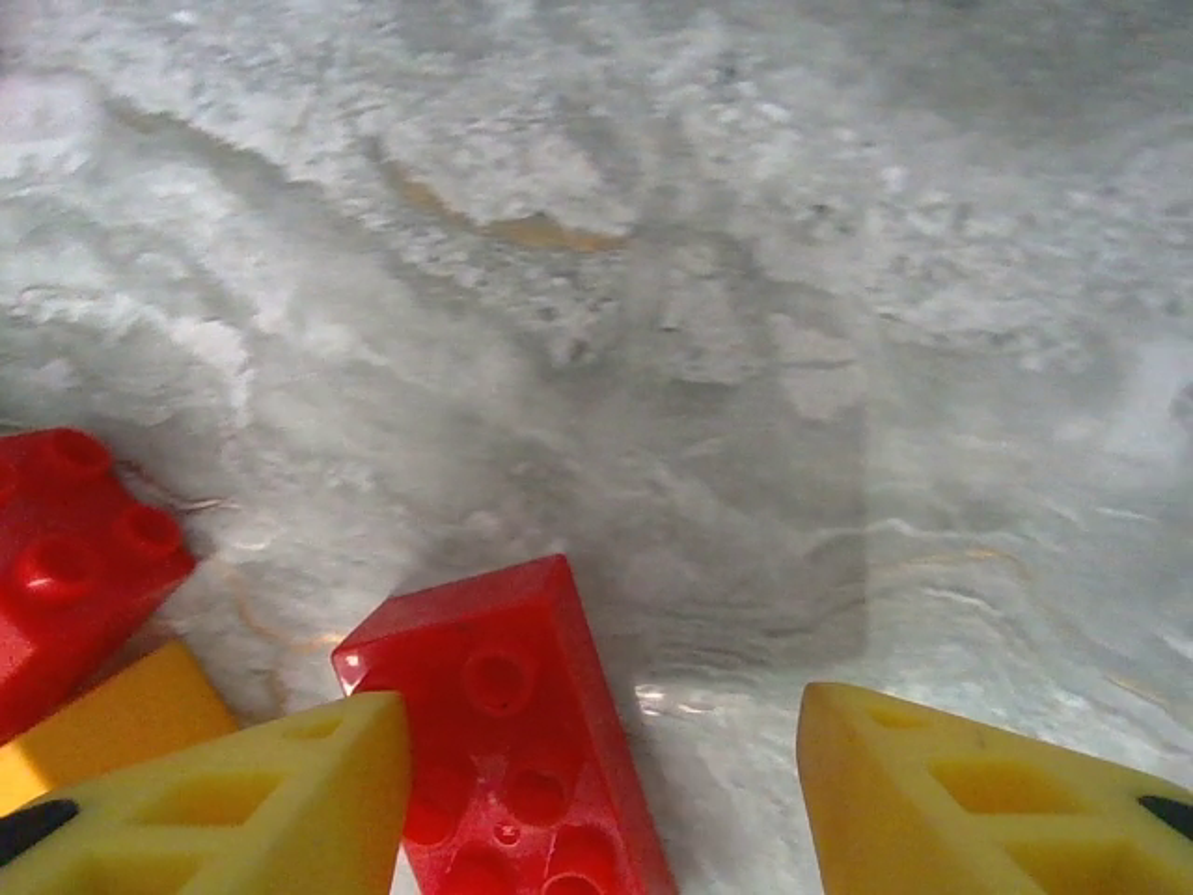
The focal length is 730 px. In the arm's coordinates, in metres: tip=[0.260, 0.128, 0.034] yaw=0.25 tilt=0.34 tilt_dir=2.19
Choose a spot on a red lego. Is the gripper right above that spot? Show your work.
Red lego: at (528, 806)
Going straight down, the gripper lands at: (614, 693)
Error right in the image ~ -0.011 m
Error up in the image ~ -0.014 m
Image right, in the arm's axes = (cos(yaw), sin(yaw)) = (cos(0.25), sin(0.25)) = (0.969, 0.247)
Image up, in the arm's axes = (-sin(yaw), cos(yaw)) = (-0.247, 0.969)
Move = error right * image right + error up * image up = -0.011 * (0.969, 0.247) + (-0.014) * (-0.247, 0.969) = (-0.007, -0.016) m
New position = tip + move = (0.260, 0.128) + (-0.007, -0.016) = (0.253, 0.112) m
Length of the move = sqrt((-0.007)**2 + (-0.016)**2) = 0.017 m
Lined up (within 0.02 m)? 0.017 < 0.02, so yes
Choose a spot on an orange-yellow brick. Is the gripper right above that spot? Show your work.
Orange-yellow brick: at (159, 707)
Going straight down, the gripper lands at: (614, 693)
Error right in the image ~ -0.071 m
Error up in the image ~ -0.007 m
Image right, in the arm's axes = (cos(yaw), sin(yaw)) = (cos(0.25), sin(0.25)) = (0.969, 0.247)
Image up, in the arm's axes = (-sin(yaw), cos(yaw)) = (-0.247, 0.969)
Move = error right * image right + error up * image up = -0.071 * (0.969, 0.247) + (-0.007) * (-0.247, 0.969) = (-0.067, -0.024) m
New position = tip + move = (0.260, 0.128) + (-0.067, -0.024) = (0.193, 0.104) m
Length of the move = sqrt((-0.067)**2 + (-0.024)**2) = 0.071 m
Lined up (within 0.02 m)? 0.071 >= 0.02, so no
